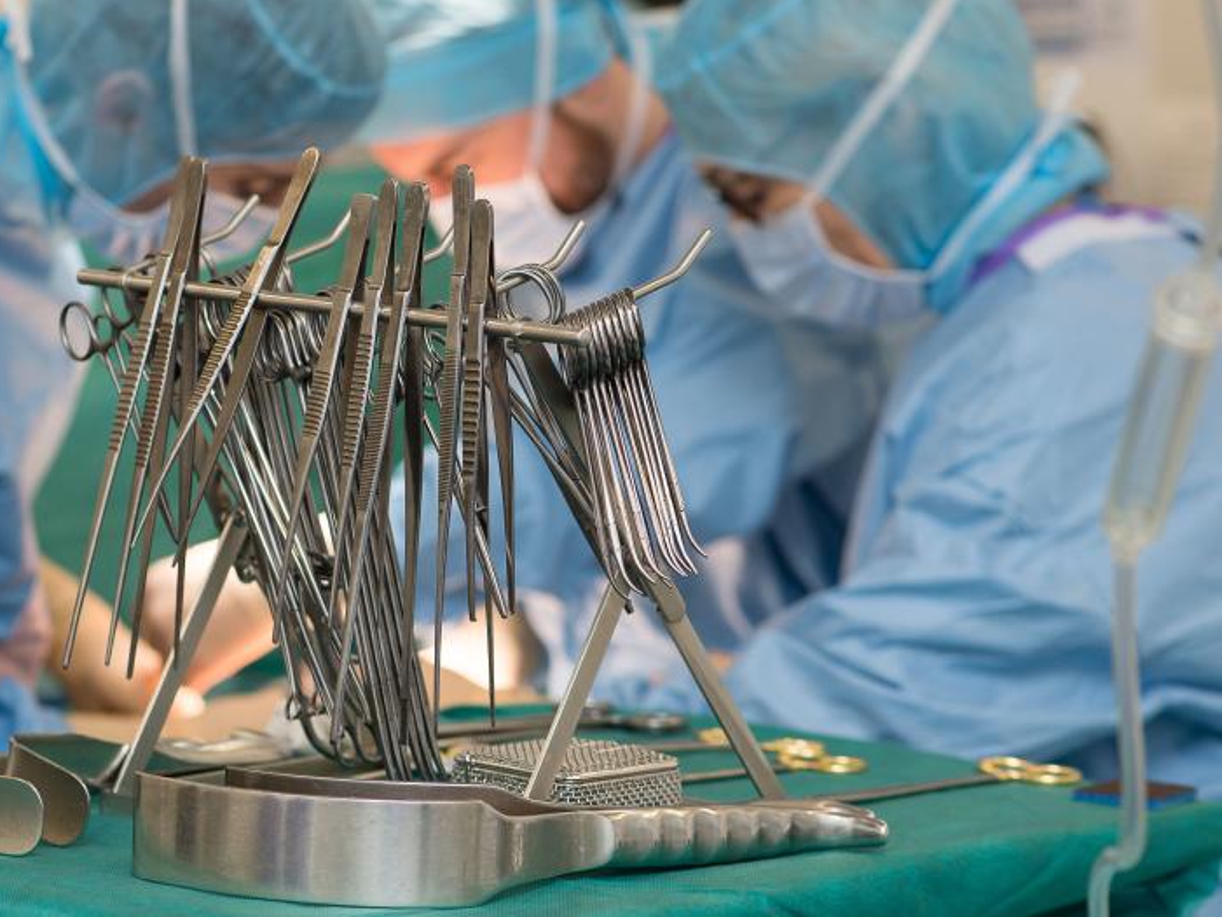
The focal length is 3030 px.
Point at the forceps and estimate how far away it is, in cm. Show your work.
Location: (447, 413)
Endpoints: (432, 706), (463, 166)
Span in the image = sqrt((463 - 432)^2 + (706 - 166)^2) = 541 px
Actual span ≈ 22.1 cm
Depth = focal length * actual span / span in the image = 3030 * 22.1 / 541 = 123.8 cm
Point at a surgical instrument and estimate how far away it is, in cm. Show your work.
Location: (135, 371)
Endpoints: (65, 668), (194, 161)
Span in the image = sqrt((194 - 65)^2 + (668 - 161)^2) = 523 px
Actual span ≈ 21.9 cm
Depth = focal length * actual span / span in the image = 3030 * 21.9 / 523 = 126.9 cm
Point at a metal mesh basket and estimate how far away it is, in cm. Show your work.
Location: (580, 772)
Endpoints: (454, 762), (679, 781)
Span in the image = sqrt((679 - 454)^2 + (781 - 762)^2) = 226 px
Actual span ≈ 9.5 cm
Depth = focal length * actual span / span in the image = 3030 * 9.5 / 226 = 127.4 cm
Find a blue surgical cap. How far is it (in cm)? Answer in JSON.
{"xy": [830, 63], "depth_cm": 186.0}
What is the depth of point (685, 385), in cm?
206.7
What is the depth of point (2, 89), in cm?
180.8
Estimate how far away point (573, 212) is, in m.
2.17
